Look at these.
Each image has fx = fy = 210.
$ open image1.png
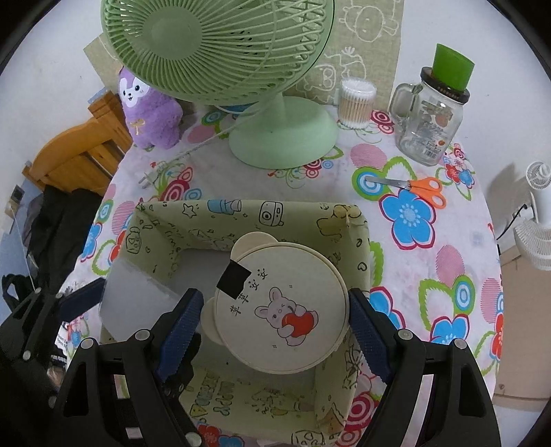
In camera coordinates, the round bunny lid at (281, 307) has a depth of 4.2in.
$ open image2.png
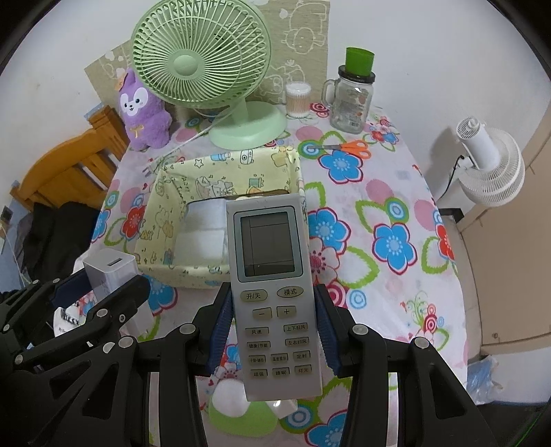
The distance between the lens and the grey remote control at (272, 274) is 4.3in.
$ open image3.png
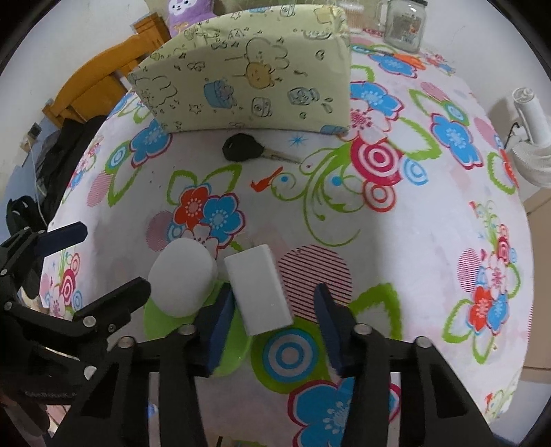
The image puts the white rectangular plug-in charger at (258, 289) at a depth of 4.2in.
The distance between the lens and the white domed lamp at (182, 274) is 5.0in.
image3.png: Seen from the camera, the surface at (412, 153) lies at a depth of 6.2in.
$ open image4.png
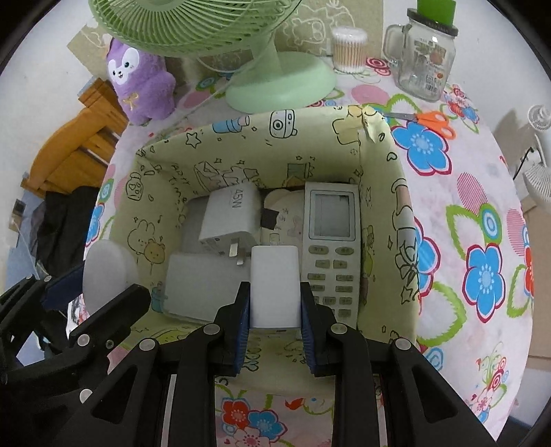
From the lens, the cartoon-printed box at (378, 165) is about 4.3in away.
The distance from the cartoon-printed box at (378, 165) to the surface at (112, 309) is 6.4in.
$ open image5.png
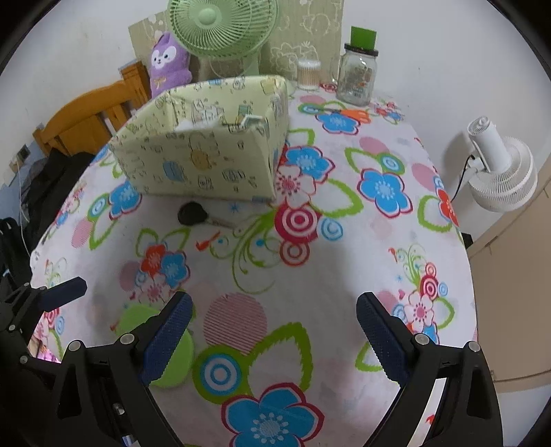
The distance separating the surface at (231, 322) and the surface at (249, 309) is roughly 0.8in.
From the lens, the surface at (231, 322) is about 6.9in away.
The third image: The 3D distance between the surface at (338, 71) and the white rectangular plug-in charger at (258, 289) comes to 5.7in.
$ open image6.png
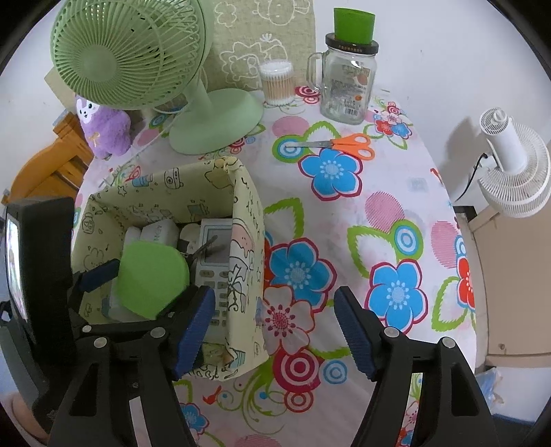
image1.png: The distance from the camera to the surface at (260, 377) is 6.5in.
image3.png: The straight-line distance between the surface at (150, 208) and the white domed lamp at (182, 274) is 3.8in.
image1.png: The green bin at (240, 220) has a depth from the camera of 6.1in.
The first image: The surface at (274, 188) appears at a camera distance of 10.6in.
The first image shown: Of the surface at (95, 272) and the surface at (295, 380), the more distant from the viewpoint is the surface at (95, 272).
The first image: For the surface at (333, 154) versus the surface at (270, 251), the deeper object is the surface at (333, 154).
